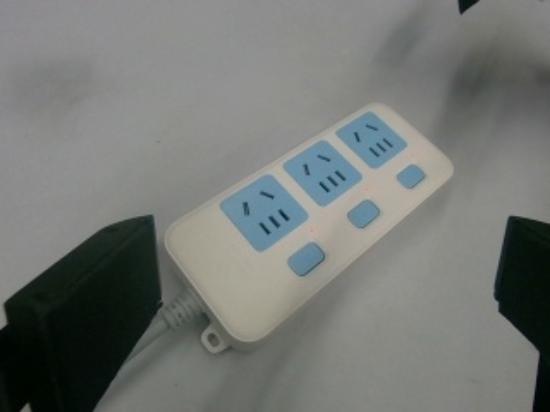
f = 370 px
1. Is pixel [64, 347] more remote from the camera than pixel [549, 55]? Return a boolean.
False
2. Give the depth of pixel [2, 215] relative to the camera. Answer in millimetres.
About 209 mm.
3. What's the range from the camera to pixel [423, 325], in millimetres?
About 200 mm.
